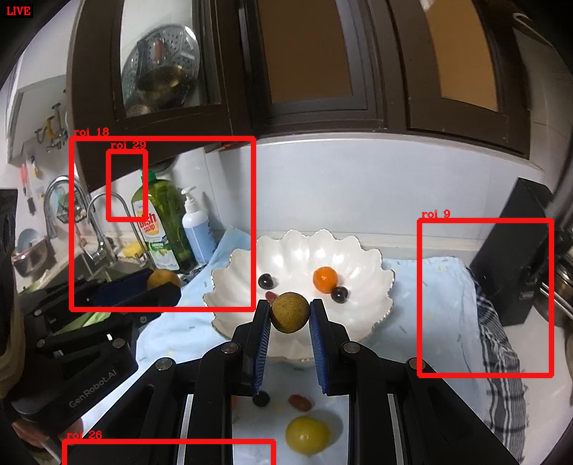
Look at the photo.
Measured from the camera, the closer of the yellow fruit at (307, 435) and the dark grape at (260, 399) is the yellow fruit.
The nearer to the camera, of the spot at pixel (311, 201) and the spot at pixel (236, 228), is the spot at pixel (311, 201).
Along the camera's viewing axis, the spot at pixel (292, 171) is 399 mm out.
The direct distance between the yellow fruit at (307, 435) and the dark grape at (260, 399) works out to 83 mm.
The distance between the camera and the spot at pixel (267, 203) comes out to 449 mm.
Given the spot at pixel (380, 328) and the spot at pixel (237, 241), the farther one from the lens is the spot at pixel (237, 241).
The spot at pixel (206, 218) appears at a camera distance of 459 mm.
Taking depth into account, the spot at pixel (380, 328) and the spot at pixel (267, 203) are 318 mm apart.
